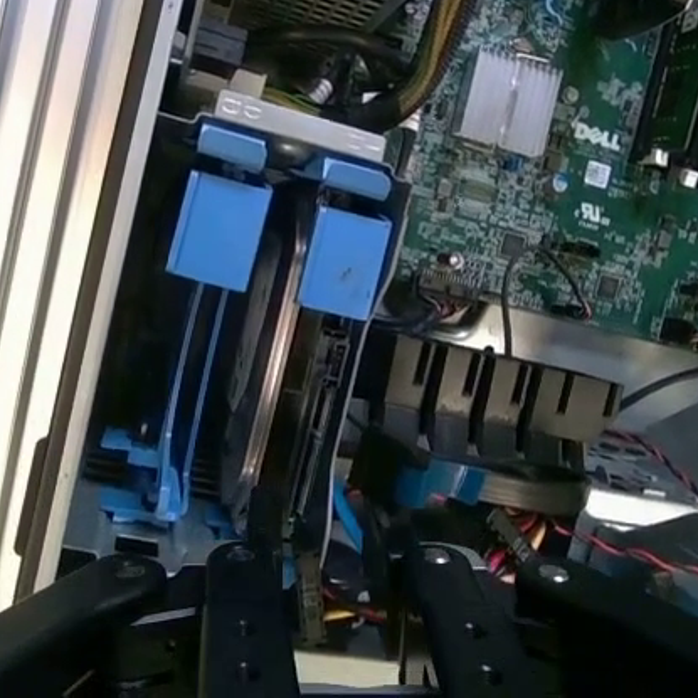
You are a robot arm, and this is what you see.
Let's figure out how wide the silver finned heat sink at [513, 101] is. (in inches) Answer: roughly 1.8 in
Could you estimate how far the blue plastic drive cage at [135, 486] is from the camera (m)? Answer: roughly 0.205 m
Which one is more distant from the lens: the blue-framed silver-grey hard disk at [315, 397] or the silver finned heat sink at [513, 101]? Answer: the silver finned heat sink
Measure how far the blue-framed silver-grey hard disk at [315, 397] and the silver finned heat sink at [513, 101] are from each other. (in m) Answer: roughly 0.205 m
